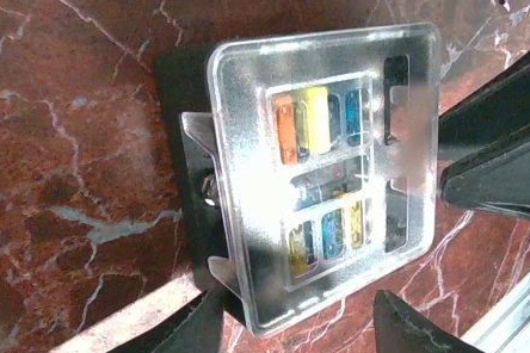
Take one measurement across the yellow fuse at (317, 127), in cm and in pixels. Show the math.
Physical size ≈ 1.8 cm
Edges: (315, 87), (319, 153)
Size in pixels = sqrt((319 - 315)^2 + (153 - 87)^2) = 66 px
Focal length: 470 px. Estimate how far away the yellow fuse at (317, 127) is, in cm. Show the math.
Depth = focal length * physical size / size in pixels = 470 * 1.8 / 66 = 12.8 cm
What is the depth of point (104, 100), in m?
0.13
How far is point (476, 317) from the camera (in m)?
0.31
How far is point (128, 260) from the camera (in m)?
0.15
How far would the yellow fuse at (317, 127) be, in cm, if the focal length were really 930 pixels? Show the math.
Depth = focal length * physical size / size in pixels = 930 * 1.8 / 66 = 25.4 cm
